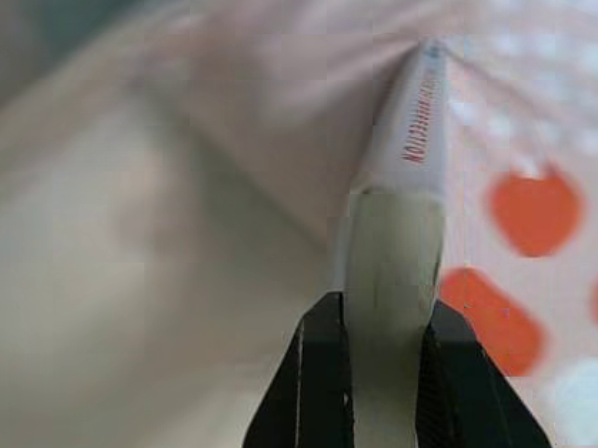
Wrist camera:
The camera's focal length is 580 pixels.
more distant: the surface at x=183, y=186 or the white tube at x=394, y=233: The surface at x=183, y=186
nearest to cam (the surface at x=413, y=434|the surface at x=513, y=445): The surface at x=513, y=445
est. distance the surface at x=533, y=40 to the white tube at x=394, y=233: 176 mm
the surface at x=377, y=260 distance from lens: 87 mm
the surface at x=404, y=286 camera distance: 87 mm
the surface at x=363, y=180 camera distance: 91 mm
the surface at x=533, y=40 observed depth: 224 mm
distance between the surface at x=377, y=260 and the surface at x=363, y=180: 13 mm
